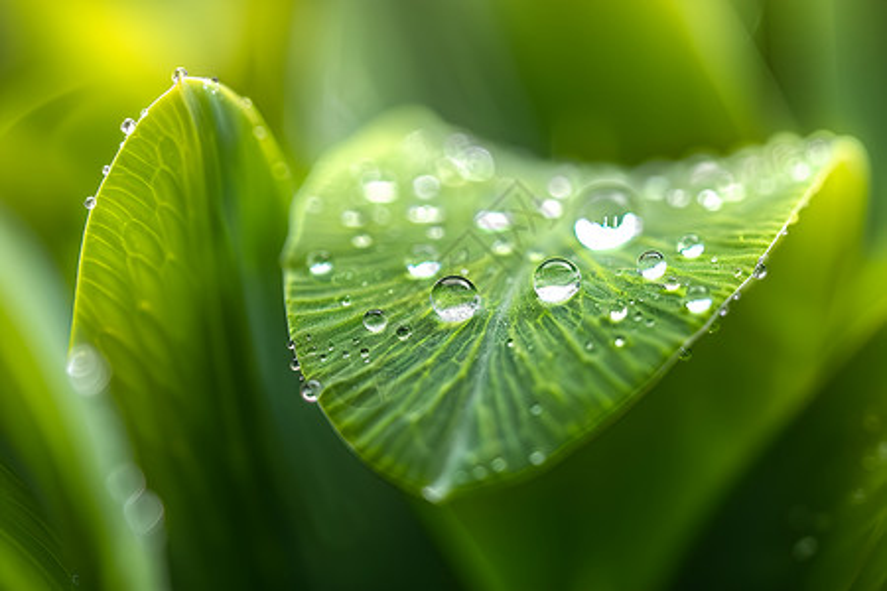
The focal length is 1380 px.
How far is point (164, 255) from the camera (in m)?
0.095
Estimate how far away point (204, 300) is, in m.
0.097
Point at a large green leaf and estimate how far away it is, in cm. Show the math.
Position in the image: (519, 284)
Edges: (298, 347), (854, 154)
Size in pixels = sqrt((854 - 298)^2 + (347 - 154)^2) = 589 px
Physical size: about 3.9 cm
Depth = focal length * physical size / size in pixels = 1380 * 3.9 / 589 = 9.1 cm
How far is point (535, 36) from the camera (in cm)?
13.3
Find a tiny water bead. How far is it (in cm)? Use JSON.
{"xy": [608, 217], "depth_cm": 10.1}
